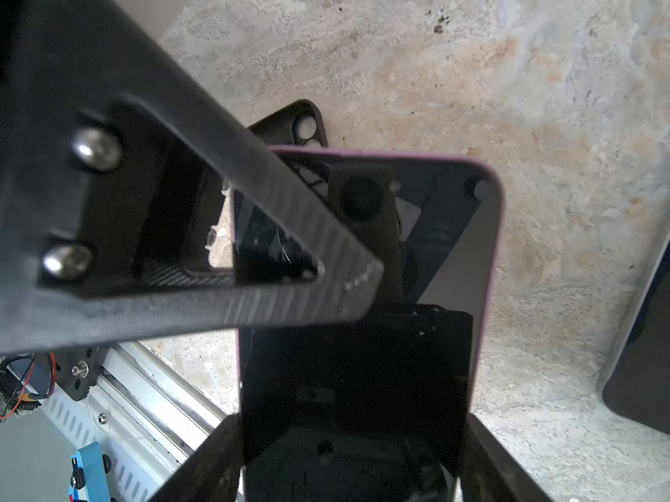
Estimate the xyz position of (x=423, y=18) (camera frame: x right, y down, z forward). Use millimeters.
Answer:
(62, -149, 203)

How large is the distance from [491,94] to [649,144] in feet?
0.293

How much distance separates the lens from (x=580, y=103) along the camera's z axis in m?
0.171

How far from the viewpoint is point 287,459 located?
3.19 inches

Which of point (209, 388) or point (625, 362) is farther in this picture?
point (209, 388)

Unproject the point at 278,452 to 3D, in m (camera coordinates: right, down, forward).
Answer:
(-0.016, 0.056, 0.080)

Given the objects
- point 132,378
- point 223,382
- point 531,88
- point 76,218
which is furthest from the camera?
point 132,378

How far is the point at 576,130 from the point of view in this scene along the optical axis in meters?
0.170

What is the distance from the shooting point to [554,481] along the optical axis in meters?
0.160

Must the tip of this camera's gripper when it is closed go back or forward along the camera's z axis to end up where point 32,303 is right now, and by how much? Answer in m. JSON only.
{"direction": "back", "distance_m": 0.035}

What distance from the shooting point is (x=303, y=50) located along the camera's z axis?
23.1 cm

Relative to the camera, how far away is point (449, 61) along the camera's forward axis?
0.644 feet

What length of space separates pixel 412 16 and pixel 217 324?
234 millimetres

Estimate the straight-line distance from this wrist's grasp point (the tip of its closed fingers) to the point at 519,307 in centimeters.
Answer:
14.4

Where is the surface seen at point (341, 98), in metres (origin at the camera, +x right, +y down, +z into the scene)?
(0.005, -0.106, 0.219)

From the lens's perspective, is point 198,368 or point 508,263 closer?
point 508,263

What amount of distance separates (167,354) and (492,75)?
1.083 ft

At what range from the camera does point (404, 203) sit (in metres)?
0.072

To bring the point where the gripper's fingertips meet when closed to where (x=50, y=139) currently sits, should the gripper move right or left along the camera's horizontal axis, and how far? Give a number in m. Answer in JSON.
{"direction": "left", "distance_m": 0.053}

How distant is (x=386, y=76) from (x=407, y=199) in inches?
6.81

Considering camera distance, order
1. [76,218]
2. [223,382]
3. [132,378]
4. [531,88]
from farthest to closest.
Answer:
1. [132,378]
2. [223,382]
3. [531,88]
4. [76,218]

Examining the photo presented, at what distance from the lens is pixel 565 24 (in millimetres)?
176

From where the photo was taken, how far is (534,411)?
16.6 cm

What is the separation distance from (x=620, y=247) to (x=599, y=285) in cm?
2.3

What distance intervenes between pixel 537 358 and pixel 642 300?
0.061 meters

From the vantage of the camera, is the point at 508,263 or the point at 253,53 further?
the point at 253,53

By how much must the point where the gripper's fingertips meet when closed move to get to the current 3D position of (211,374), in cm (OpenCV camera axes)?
(-10.9, 4.5, 15.3)
